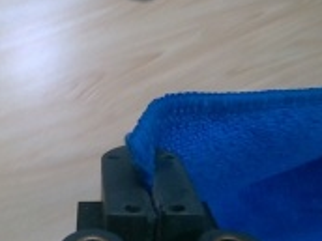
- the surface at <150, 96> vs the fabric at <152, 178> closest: The fabric at <152, 178>.
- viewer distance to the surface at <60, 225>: 9 inches.
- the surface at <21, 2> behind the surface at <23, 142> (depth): 5 inches.
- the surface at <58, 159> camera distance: 10 inches.
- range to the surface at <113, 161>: 4 inches.
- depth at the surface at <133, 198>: 3 inches.
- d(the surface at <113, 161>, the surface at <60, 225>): 5 inches.
